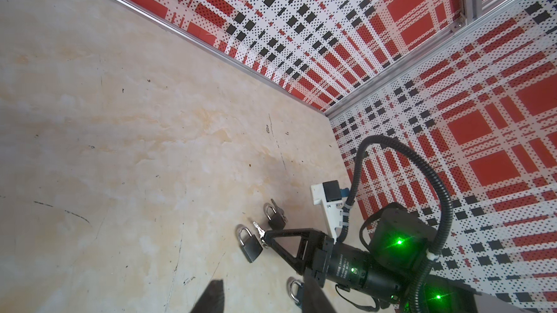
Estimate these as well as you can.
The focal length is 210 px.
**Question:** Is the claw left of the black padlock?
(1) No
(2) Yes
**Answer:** (1)

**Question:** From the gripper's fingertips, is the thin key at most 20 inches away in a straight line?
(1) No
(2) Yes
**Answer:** (2)

